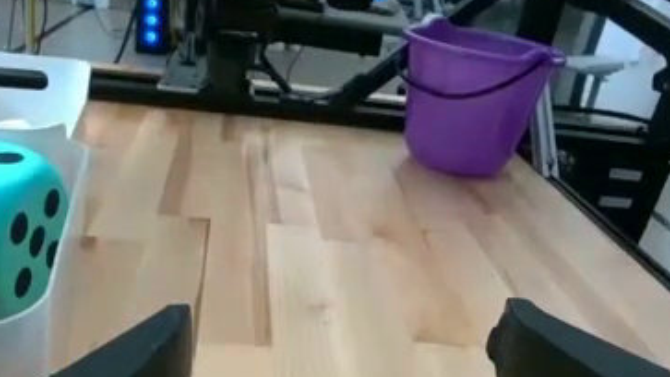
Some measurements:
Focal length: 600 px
Question: How far is the surface at (152, 202) from the surface at (312, 298)? Use a full sentence.
Answer: A string stretched from the surface at (152, 202) to the surface at (312, 298) would measure 6.8 in.

Question: Tell me which of the surface at (344, 376) and the surface at (384, 324) sits nearer to the lens. Use a full sentence.
Answer: Checking the surface at (344, 376) against the surface at (384, 324), the one with less depth is the surface at (344, 376).

Question: Tell me the distance between the surface at (371, 320) and the surface at (384, 324). Use a full sentence.
Answer: The straight-line distance between the surface at (371, 320) and the surface at (384, 324) is 0.3 in.

Question: Estimate the distance from the camera to the surface at (312, 298). Use a full sentence.
Answer: The surface at (312, 298) appears at a camera distance of 15.4 in.

Question: What's the depth to the surface at (451, 121)? Use a full sentence.
Answer: Along the camera's viewing axis, the surface at (451, 121) is 24.2 in out.

